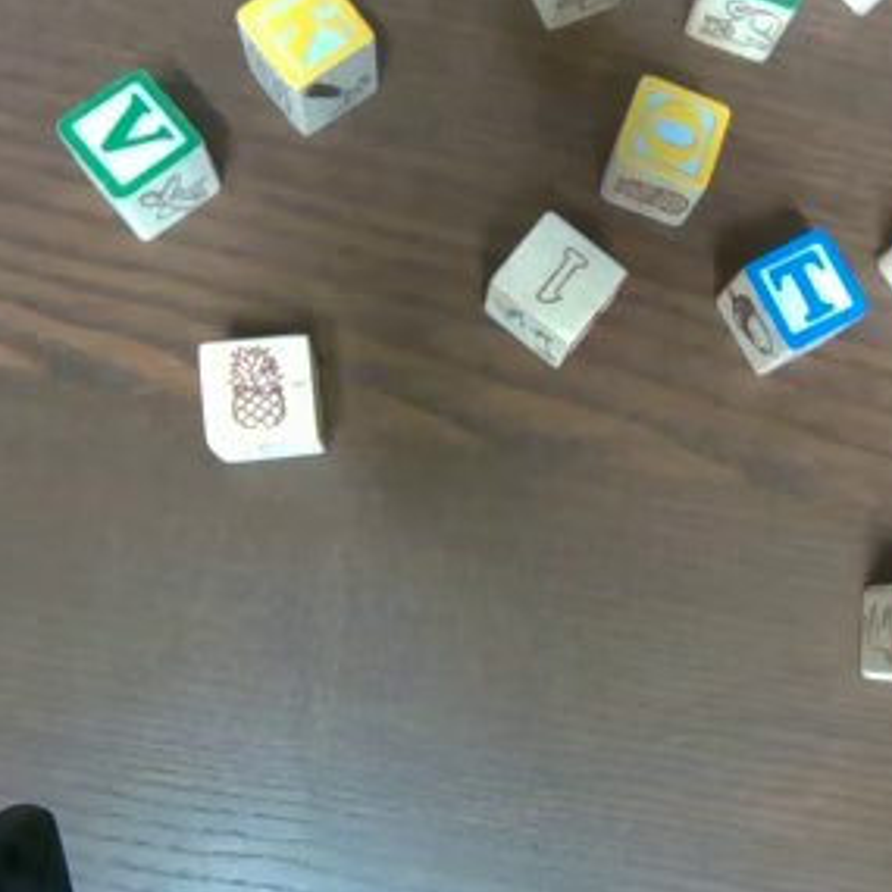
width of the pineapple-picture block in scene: 31 millimeters
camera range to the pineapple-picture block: 284 millimeters
